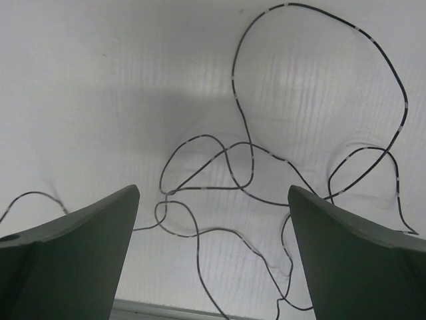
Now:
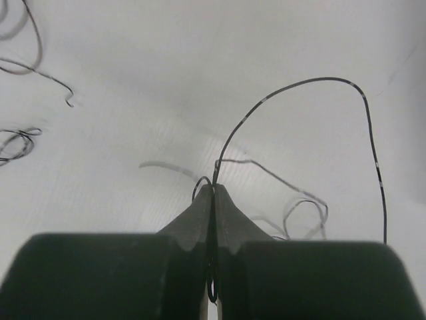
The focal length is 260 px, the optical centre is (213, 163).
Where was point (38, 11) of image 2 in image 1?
out of view
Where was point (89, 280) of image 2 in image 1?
on the gripper
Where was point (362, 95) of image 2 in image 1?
out of view
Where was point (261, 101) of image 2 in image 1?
out of view
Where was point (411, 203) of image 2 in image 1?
out of view
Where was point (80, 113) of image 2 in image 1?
out of view
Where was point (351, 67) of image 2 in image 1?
out of view
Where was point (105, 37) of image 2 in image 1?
out of view
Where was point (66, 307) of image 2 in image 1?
on the gripper
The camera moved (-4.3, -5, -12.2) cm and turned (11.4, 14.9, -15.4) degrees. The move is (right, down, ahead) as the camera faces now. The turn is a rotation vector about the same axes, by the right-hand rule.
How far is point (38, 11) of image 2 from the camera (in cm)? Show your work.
Same point in image 1: out of view, so can't triangulate
Depth ≈ 26.2 cm
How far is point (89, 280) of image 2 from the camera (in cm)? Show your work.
Same point in image 1: it moves with the camera, so can't triangulate
Depth ≈ 3.1 cm
